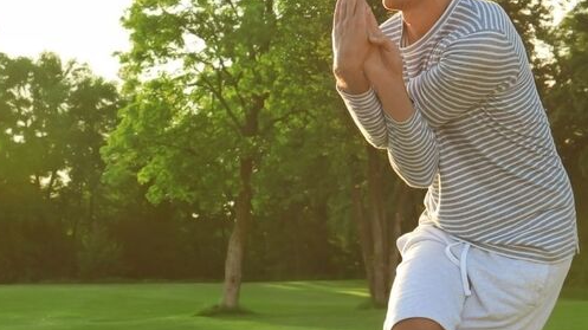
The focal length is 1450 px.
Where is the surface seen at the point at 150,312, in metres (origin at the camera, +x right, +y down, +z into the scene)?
(-4.21, 4.36, 42.54)

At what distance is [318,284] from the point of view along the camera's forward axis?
65.7m

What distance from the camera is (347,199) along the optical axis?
194 feet

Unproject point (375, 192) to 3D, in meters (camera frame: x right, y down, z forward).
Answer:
(2.24, 0.76, 40.41)

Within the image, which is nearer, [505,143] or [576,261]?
[505,143]

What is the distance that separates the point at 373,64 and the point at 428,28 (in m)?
0.35

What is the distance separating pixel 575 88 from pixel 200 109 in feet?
59.7

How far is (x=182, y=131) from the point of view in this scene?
133 feet

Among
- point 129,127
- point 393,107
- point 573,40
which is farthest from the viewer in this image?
point 573,40

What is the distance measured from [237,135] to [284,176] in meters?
8.94

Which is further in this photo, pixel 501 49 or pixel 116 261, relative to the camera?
pixel 116 261

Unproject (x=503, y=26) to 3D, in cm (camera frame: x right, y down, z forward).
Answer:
(61, -41, 435)

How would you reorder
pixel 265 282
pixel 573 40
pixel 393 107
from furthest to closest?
pixel 265 282, pixel 573 40, pixel 393 107

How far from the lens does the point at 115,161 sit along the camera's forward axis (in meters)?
43.5

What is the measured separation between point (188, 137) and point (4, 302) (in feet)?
28.4

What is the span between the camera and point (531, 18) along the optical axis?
4667 cm

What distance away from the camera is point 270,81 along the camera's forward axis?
3969 cm

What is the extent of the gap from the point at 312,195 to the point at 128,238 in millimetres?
18604

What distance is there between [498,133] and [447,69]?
28cm

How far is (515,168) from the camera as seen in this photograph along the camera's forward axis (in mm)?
4417

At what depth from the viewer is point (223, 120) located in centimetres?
4083

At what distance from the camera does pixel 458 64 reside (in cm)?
425

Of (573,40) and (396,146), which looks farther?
(573,40)
